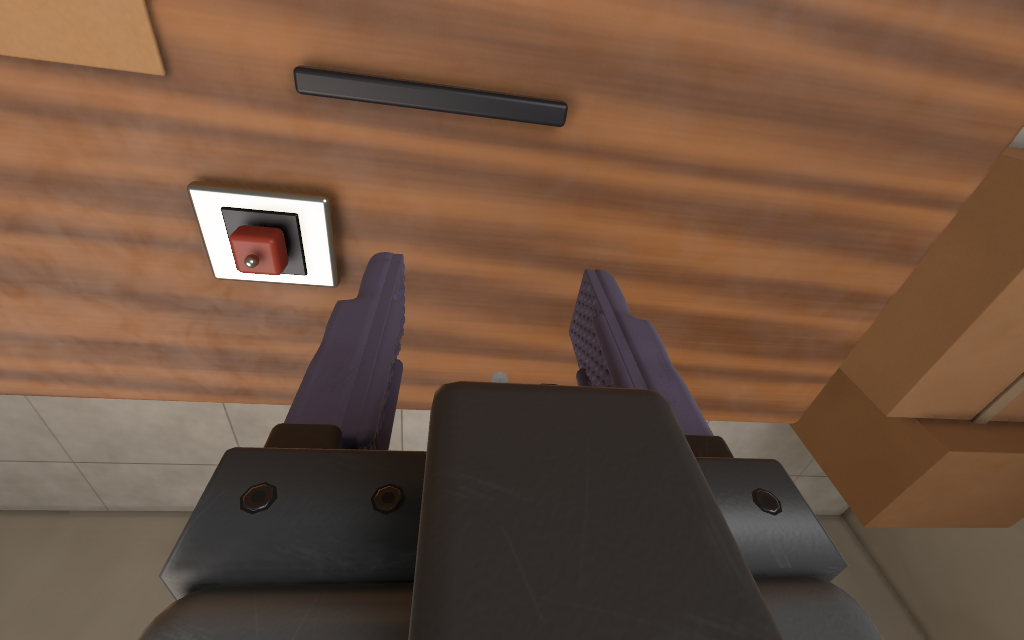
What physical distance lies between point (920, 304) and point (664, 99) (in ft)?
4.44

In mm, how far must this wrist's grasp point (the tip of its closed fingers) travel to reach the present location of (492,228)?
260

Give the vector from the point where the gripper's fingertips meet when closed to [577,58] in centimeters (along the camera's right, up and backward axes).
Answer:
(5.6, 18.6, -17.2)

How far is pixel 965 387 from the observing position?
1.25m

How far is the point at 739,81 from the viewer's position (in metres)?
0.35

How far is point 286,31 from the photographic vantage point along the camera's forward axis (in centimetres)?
30.8

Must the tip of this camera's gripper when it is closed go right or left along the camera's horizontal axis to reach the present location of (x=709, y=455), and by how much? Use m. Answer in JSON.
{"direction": "right", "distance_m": 0.047}

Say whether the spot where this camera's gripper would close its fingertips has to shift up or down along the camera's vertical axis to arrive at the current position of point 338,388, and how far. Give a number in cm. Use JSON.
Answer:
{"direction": "down", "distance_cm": 2.3}

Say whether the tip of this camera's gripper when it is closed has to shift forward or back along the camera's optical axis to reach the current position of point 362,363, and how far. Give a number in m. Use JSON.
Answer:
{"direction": "back", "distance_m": 0.056}

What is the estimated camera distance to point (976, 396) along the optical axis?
50.36 inches

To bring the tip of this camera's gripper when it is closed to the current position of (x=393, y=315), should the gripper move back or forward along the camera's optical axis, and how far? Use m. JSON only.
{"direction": "back", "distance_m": 0.039}

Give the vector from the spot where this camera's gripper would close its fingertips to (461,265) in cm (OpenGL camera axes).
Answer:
(-4.2, 4.4, -26.9)

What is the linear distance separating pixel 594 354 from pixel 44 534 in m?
2.68

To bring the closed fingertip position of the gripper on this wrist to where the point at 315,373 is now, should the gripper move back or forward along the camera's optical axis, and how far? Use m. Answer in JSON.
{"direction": "back", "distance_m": 0.062}

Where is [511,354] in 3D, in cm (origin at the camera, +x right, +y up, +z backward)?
(-0.1, -3.9, -50.0)

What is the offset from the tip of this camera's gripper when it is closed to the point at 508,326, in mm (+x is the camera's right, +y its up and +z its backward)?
(3, -16, -318)

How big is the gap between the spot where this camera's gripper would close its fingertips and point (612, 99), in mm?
266

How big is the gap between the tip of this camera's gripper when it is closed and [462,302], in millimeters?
298

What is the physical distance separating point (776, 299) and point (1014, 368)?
132.9cm

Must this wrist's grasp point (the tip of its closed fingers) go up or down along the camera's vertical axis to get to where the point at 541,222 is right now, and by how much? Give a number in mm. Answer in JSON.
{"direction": "up", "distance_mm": 81}
